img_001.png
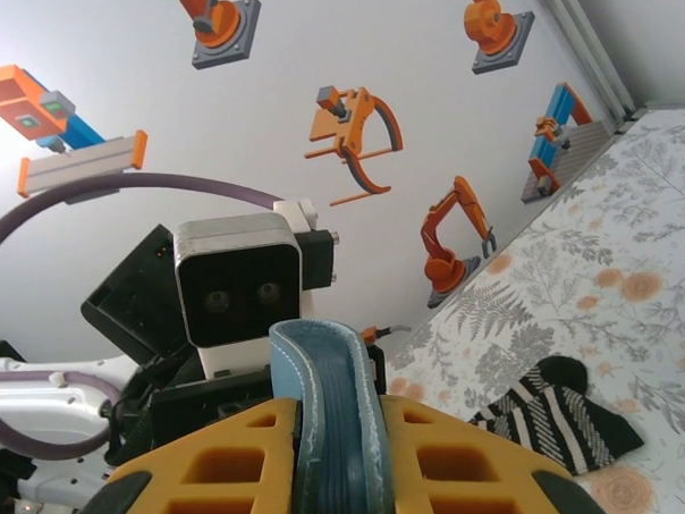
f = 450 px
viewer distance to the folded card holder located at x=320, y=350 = 11 centimeters
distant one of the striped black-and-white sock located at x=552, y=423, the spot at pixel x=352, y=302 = the spot at pixel x=352, y=302
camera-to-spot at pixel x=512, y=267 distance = 66 centimeters
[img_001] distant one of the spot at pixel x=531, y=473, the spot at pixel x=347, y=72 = the spot at pixel x=347, y=72
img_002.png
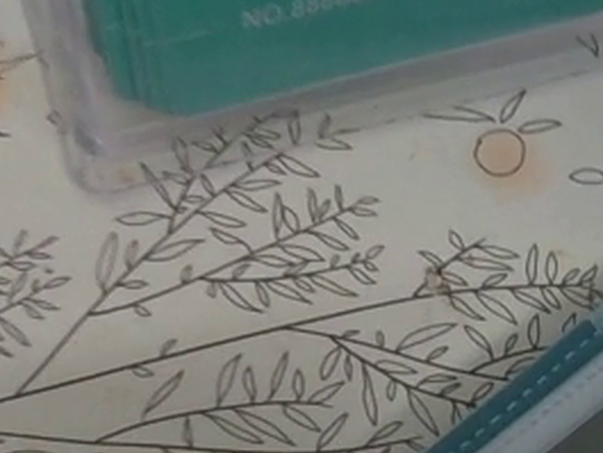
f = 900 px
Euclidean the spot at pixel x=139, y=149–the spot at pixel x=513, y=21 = 6 centimeters
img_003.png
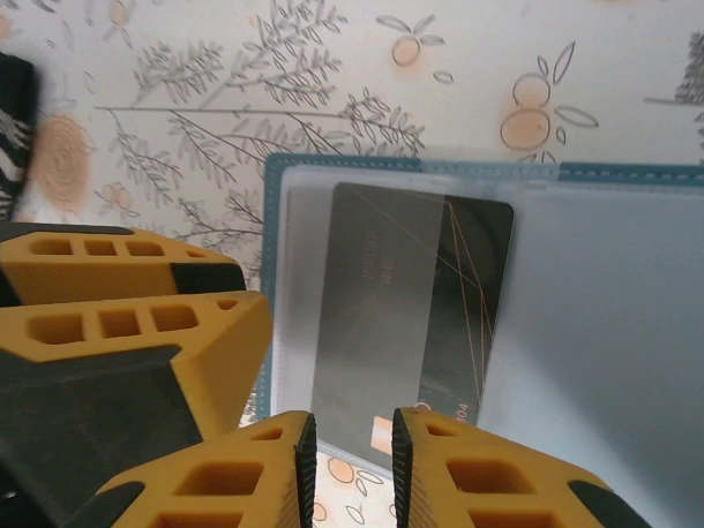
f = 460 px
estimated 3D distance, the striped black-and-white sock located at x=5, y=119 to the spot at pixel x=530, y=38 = 24 centimeters
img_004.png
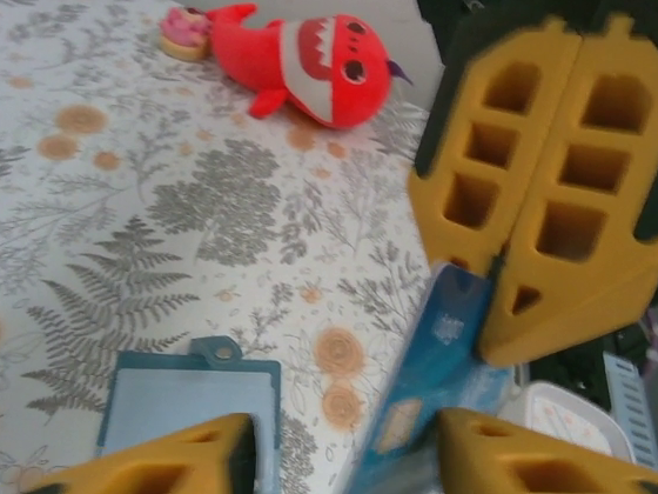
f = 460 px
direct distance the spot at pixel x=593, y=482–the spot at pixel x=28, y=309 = 33 centimeters
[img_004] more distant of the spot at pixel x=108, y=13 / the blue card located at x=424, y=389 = the spot at pixel x=108, y=13
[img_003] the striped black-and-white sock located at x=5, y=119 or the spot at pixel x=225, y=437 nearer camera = the spot at pixel x=225, y=437
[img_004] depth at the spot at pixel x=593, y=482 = 6 centimeters
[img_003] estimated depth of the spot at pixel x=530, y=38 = 12 centimeters
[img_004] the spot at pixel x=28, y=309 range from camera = 30 centimeters
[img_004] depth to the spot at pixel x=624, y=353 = 43 centimeters
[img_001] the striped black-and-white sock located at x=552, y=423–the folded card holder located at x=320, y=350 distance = 41 centimeters
